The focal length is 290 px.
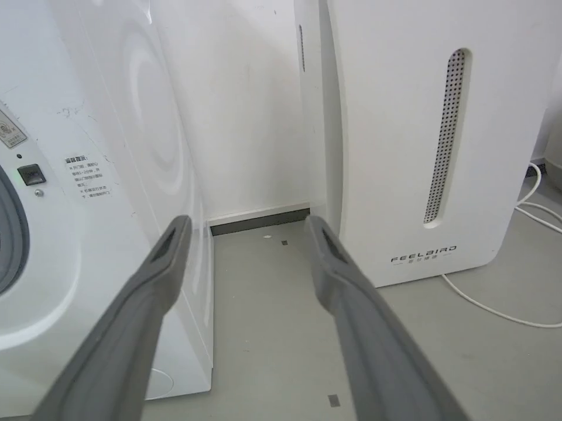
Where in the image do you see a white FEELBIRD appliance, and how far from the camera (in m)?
(425, 147), 0.505 m

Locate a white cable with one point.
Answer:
[545,325]

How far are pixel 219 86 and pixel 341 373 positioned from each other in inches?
28.22

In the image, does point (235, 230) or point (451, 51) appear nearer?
point (451, 51)

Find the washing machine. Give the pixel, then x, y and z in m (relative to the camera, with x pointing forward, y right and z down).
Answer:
(115, 105), at (0.297, -0.184, -0.117)

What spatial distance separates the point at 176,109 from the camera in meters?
0.69

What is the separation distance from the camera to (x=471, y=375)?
1.757 feet

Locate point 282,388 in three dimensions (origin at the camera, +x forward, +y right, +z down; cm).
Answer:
(53.9, 0.2, 33.2)

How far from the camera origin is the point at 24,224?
30.8 cm

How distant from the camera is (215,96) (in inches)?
29.75

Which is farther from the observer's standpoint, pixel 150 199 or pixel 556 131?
pixel 556 131

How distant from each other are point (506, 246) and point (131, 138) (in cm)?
89.7

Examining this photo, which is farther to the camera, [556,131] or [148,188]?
[556,131]

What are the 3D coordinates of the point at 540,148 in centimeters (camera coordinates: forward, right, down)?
(97.3, 80.8, -19.5)

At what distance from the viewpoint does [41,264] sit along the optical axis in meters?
0.34

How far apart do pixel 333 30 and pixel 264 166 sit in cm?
50.2

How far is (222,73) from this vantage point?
0.73 m

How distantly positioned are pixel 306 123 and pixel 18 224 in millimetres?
532

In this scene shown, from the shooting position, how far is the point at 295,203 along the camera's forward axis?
96.4 centimetres

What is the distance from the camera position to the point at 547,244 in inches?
30.76
